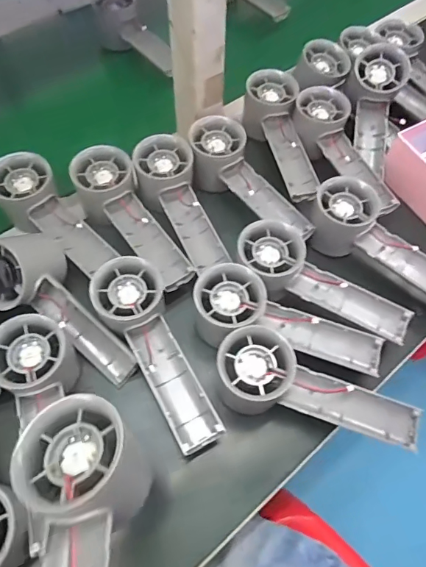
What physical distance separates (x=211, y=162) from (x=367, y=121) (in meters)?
0.18

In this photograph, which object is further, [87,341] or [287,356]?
[87,341]

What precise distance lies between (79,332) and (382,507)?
80.4 centimetres

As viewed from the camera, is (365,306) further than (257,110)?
No

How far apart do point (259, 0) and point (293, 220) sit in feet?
1.23

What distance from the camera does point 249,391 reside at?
0.31m

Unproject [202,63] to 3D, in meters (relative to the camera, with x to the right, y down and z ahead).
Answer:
(-0.010, -0.210, 0.403)

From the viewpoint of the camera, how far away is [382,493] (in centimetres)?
88.1

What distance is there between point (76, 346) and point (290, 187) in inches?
10.14

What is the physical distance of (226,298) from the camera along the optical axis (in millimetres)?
354

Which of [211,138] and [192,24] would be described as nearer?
[192,24]

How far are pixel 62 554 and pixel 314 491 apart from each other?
30.92 inches

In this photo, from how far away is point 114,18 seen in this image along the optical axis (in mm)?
548

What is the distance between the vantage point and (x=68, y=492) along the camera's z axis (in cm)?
20.7

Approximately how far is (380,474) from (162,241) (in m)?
0.77

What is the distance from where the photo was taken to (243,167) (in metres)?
0.44

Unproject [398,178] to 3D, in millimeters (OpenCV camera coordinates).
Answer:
(195, -111, 448)

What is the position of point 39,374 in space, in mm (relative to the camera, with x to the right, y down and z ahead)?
(-129, 68, 316)

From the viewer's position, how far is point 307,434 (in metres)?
0.35

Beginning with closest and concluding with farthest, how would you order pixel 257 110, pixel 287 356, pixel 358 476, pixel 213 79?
pixel 287 356 < pixel 213 79 < pixel 257 110 < pixel 358 476

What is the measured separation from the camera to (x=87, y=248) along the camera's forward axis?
0.40m

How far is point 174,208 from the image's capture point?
1.347 feet

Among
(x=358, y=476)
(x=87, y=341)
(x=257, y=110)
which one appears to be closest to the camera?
(x=87, y=341)
